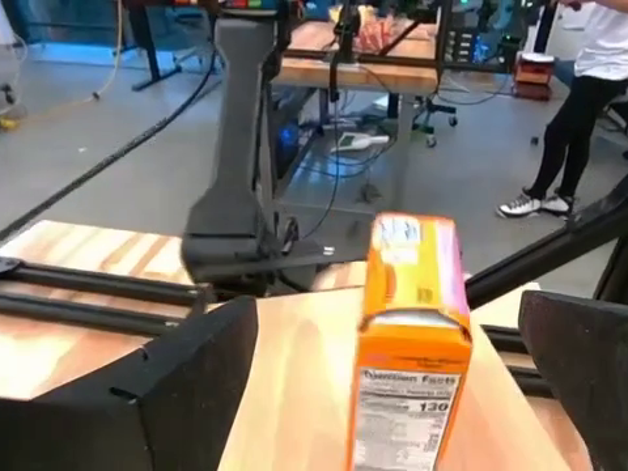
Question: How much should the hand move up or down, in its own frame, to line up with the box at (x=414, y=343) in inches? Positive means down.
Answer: 0.8

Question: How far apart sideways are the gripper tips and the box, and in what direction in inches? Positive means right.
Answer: 0.4

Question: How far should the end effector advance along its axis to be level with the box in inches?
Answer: 0.7

